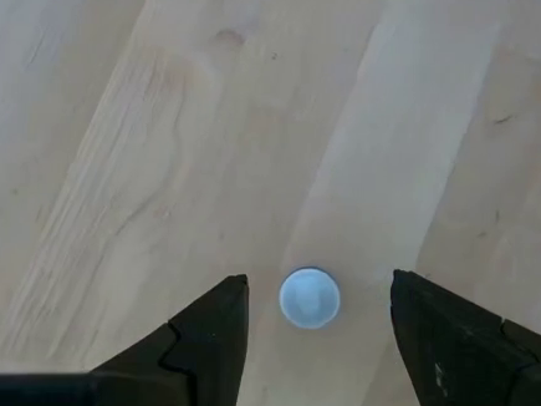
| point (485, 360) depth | 6.3 cm |
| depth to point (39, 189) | 15.4 cm |
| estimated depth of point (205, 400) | 6.6 cm |
